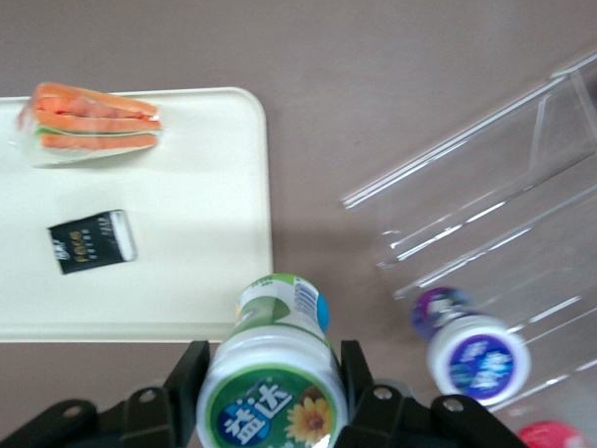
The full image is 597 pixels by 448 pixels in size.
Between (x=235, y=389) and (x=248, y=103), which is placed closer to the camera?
(x=235, y=389)

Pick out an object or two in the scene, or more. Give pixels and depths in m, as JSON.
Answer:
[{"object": "gum", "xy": [274, 398], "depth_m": 0.129}]

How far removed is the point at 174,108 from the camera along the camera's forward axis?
39.3 centimetres

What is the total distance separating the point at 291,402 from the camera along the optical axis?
0.129 meters

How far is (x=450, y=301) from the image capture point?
28.5 centimetres

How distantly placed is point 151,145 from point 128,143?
0.113 feet

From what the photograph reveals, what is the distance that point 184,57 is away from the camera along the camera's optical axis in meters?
0.387

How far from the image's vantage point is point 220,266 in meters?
0.415

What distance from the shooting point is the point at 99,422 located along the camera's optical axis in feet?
0.336

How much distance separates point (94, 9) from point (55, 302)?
320 mm

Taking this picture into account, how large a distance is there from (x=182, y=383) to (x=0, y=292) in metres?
0.449

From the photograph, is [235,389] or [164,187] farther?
[164,187]

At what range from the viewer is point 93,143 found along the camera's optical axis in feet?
1.082

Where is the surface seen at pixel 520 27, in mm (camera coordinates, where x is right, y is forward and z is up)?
(214, 361, 190)

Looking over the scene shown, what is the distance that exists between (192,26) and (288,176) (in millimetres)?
179

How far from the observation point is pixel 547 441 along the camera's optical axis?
24.4 cm

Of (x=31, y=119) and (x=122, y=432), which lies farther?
(x=31, y=119)

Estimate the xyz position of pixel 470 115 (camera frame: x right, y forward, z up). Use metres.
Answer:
(0.172, 0.376, 0.109)
